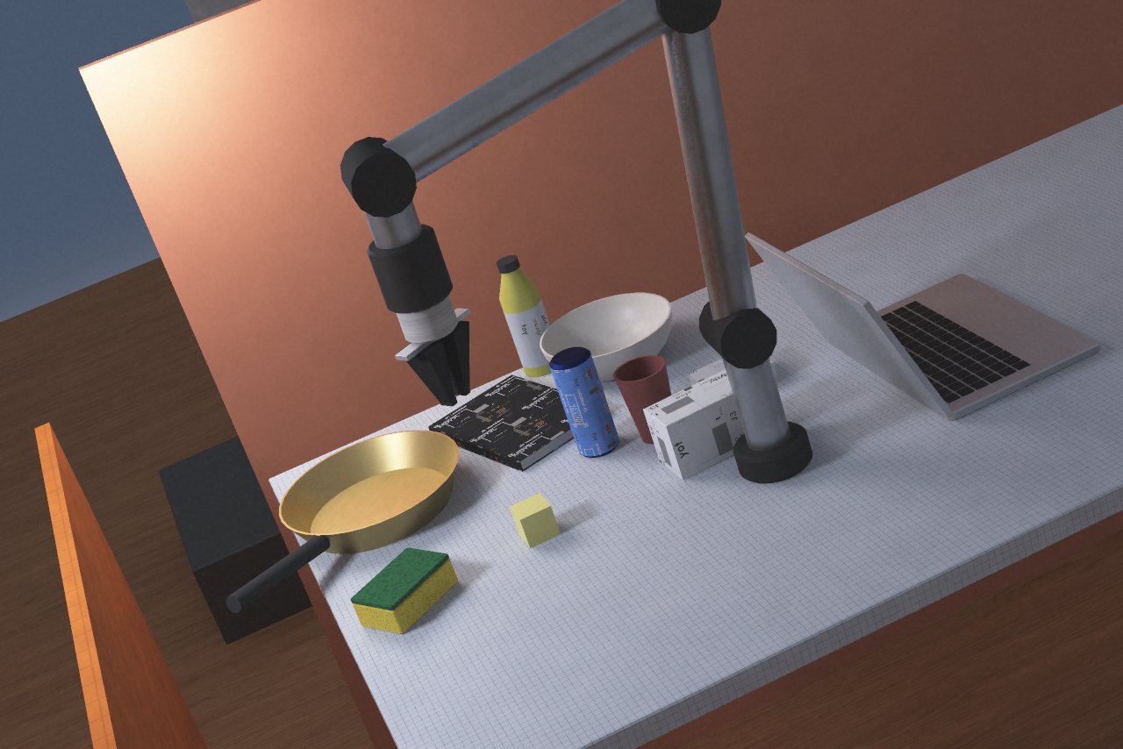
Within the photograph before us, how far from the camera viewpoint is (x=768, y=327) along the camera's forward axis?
1961 mm

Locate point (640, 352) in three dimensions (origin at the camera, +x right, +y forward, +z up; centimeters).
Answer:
(10.3, 233.4, 2.9)

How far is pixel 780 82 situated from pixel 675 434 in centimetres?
93.0

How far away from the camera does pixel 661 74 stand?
2.739 meters

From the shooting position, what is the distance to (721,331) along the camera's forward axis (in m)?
1.953

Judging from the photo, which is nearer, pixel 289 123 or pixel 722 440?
pixel 722 440

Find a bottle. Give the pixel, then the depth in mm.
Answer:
[524,316], 2432 mm

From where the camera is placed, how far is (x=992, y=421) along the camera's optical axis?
79.05 inches

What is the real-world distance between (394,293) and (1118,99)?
5.495ft

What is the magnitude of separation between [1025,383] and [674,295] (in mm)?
904

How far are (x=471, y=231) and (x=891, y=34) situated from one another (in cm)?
75.1

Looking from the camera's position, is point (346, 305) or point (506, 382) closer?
point (506, 382)

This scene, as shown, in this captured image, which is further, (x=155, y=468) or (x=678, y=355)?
(x=155, y=468)

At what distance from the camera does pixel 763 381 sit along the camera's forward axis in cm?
199.6

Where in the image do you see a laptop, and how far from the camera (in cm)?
[940,333], 220.3 cm

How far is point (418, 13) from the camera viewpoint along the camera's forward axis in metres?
2.585

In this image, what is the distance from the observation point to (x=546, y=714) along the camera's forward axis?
69.75 inches

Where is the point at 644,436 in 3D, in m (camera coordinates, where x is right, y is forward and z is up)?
(0.102, 2.201, -0.076)

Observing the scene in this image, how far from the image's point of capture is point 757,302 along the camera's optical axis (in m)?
2.475
